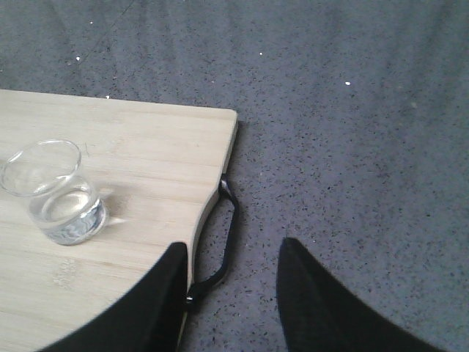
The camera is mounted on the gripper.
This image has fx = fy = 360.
> Do you need to move left to be aligned with the black strap handle?
Yes
> How far is the black strap handle beyond where the jaws currently end, along the gripper axis (centimetres)?
About 9.7 cm
> wrist view, how much up or down to line the jaws with the black strap handle (centimetres)?
Down by 8.4 cm
